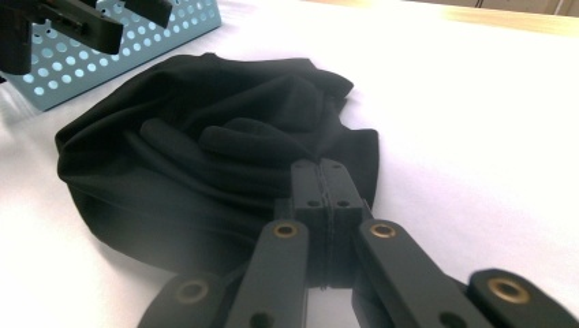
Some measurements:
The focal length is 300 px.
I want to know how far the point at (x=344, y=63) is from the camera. 30.9 cm
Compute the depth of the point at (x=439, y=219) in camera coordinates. 16.8 cm
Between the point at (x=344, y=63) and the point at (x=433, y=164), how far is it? 15.9 cm
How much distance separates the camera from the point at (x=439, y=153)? 20.2 cm
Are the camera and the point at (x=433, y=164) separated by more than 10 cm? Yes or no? yes
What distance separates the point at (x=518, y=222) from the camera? 15.9 cm
